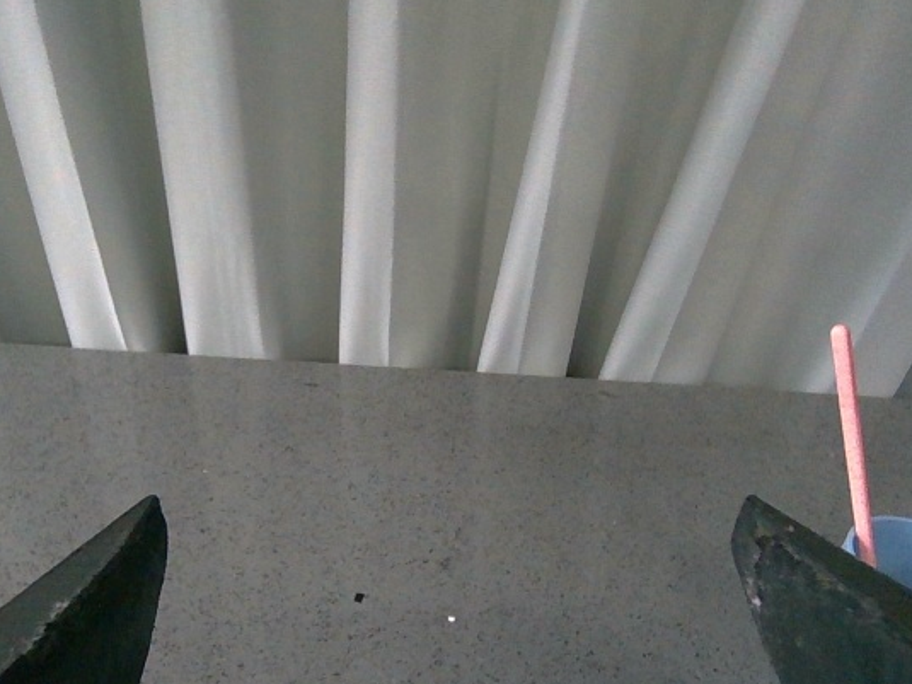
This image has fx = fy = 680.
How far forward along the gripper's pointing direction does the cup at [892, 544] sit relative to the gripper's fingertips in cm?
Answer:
18.8 centimeters.
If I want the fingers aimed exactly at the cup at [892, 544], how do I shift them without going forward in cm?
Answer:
26.5 centimeters right, then 18.7 centimeters down.
